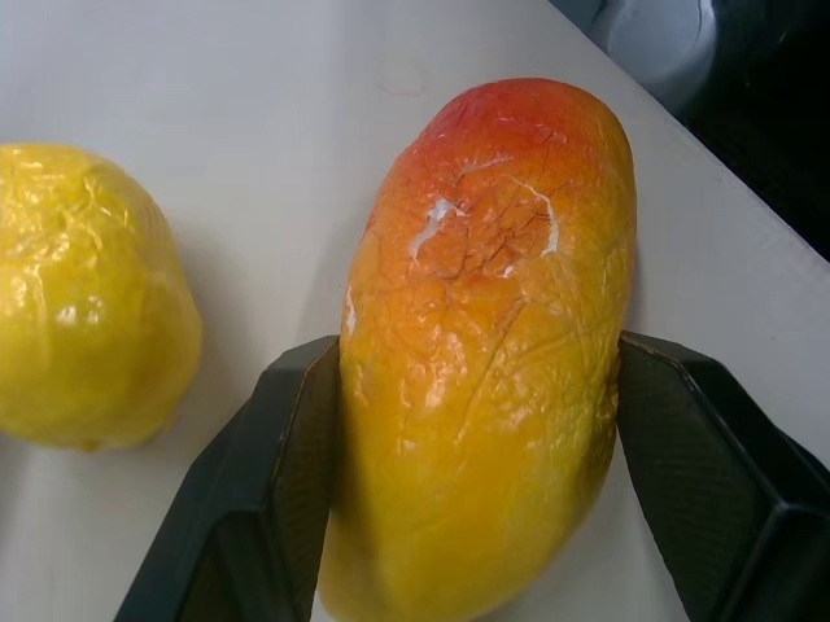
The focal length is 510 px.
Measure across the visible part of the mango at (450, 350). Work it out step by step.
Actual size ≈ 4.7 cm
Edges: (340, 340), (617, 367)
Size in pixels = √((617 − 340)² + (367 − 340)²) = 278 px
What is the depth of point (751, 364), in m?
0.11
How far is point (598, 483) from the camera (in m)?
0.08
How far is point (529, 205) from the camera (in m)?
0.08
